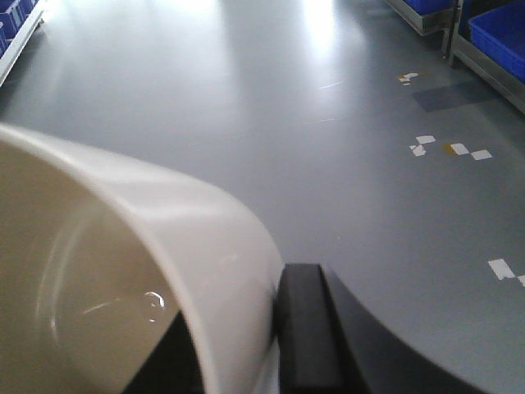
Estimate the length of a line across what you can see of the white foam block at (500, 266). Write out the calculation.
True size ≈ 5.7 cm
Endpoints: (495, 259), (507, 277)
Size in the image = √((507 − 495)² + (277 − 259)²) = 22 px
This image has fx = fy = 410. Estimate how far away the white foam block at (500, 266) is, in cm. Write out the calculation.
Distance = focal length × true size ÷ size in the image = 410 × 5.7 ÷ 22 = 106.2 cm
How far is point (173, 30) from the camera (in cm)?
288.4
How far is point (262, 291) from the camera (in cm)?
10.8
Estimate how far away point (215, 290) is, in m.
0.087
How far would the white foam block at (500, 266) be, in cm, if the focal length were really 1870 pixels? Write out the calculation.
Distance = focal length × true size ÷ size in the image = 1870 × 5.7 ÷ 22 = 484.5 cm
